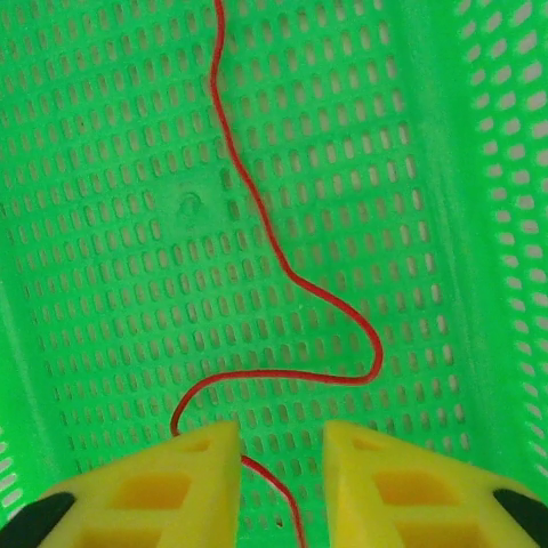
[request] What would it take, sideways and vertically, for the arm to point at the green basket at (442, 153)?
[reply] 5.5 cm right / 4.3 cm up
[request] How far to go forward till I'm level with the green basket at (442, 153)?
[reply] Roughly 8.5 cm
